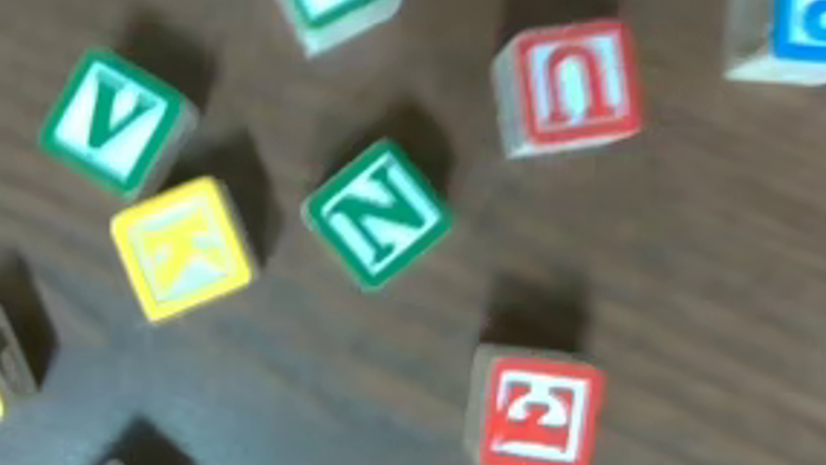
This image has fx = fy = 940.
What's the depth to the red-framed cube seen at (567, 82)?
24.4 centimeters
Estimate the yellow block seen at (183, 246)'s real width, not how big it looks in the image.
3.1 centimeters
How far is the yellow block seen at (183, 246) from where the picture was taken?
24.8 centimeters
